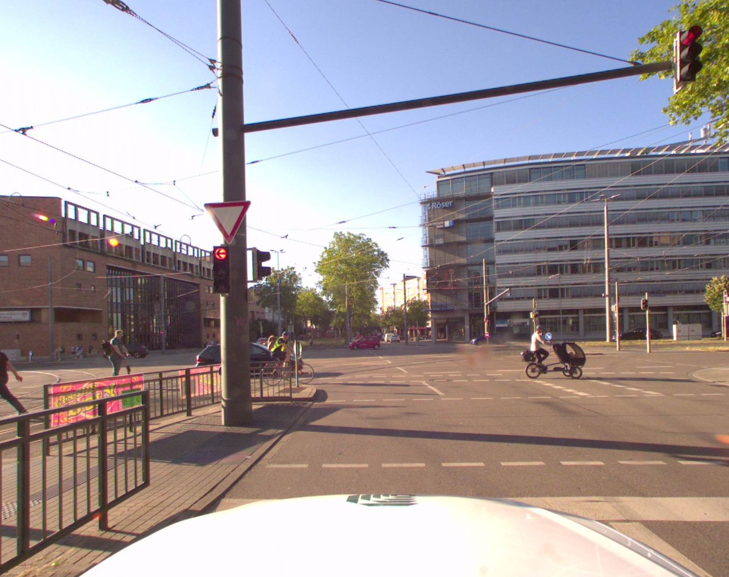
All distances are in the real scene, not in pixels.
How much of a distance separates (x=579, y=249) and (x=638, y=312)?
39.4 ft

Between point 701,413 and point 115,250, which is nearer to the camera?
point 701,413

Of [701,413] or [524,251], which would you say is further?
[524,251]

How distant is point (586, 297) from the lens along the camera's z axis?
57574 mm

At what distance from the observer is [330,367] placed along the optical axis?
21427 millimetres

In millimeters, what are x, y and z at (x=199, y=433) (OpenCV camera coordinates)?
(-2688, 2326, 6766)

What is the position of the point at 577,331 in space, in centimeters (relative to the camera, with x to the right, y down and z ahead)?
(2993, 595, 5824)

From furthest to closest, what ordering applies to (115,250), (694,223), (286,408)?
(115,250)
(694,223)
(286,408)

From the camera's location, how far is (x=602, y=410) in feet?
26.0

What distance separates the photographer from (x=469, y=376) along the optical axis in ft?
49.2

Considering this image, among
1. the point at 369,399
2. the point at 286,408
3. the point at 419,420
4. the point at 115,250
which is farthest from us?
the point at 115,250

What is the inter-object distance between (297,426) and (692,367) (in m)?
17.0

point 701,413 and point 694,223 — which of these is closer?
point 701,413

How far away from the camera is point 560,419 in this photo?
719 cm

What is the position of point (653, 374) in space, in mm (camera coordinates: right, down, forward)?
(10139, 2953, 14350)

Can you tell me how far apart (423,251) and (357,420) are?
58.2m

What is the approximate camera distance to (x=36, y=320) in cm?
6110

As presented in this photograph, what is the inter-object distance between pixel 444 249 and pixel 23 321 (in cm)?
5661

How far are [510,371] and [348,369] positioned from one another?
750cm

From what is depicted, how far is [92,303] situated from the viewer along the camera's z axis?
59587 millimetres

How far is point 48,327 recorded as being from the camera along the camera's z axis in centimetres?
5391

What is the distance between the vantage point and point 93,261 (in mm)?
60399

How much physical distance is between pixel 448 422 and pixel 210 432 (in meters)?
4.03
